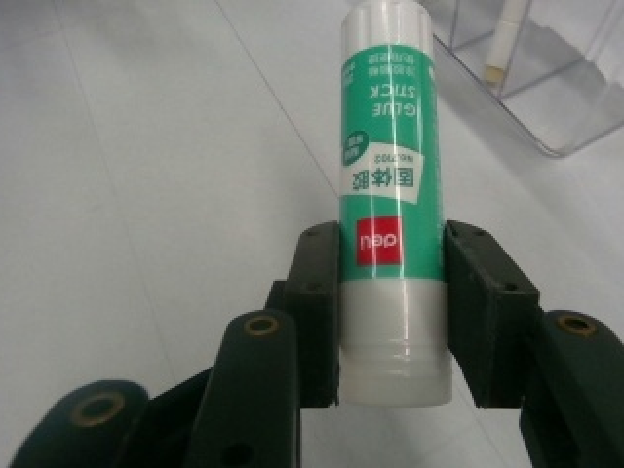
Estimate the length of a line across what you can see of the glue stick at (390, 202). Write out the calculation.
Actual size: about 1.9 cm
Edge pixels: (342, 204), (439, 201)
Size in pixels = sqrt((439 - 342)^2 + (204 - 201)^2) = 97 px
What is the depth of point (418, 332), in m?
0.074
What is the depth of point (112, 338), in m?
0.171
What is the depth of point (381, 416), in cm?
15.2
